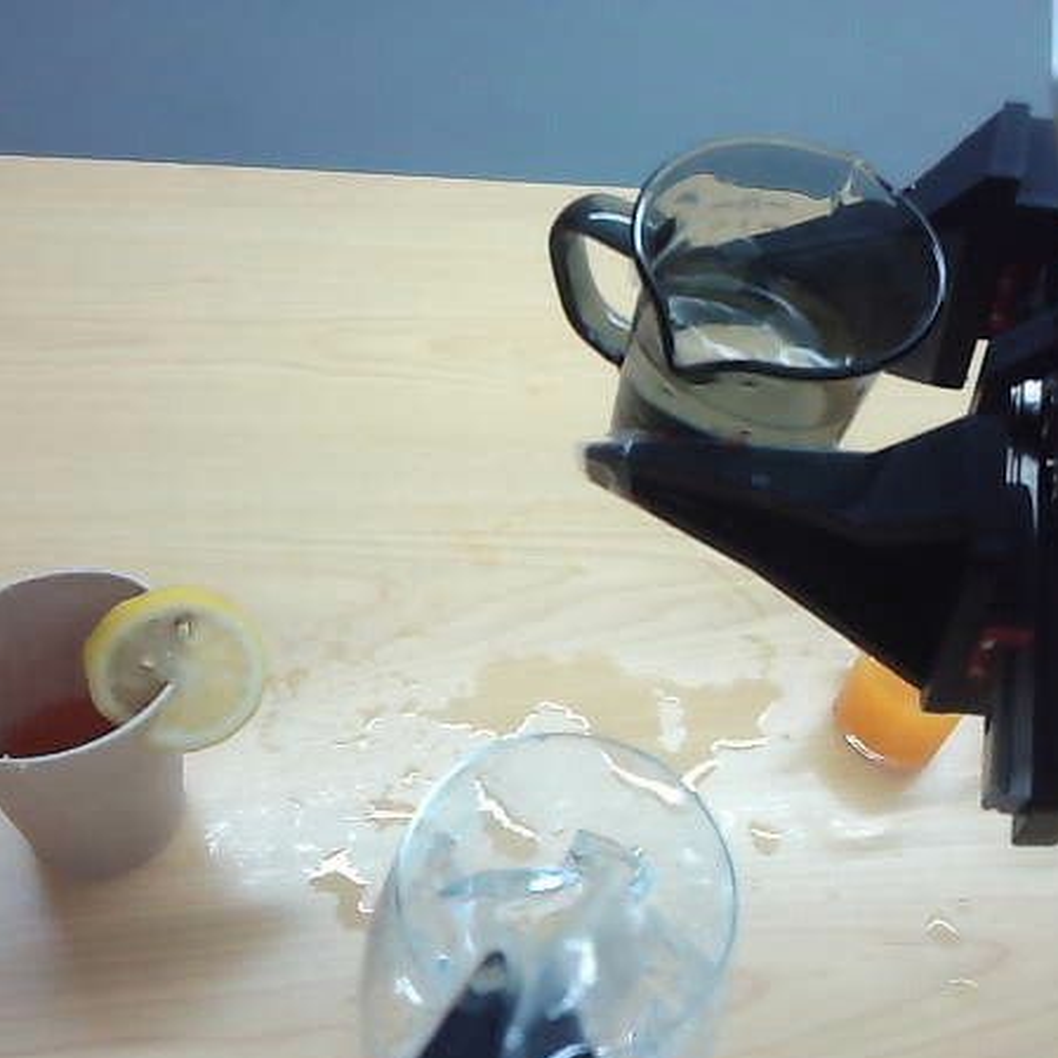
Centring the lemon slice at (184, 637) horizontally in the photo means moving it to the right.
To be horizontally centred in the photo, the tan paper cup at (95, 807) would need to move right.
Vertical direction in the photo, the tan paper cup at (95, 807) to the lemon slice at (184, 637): up.
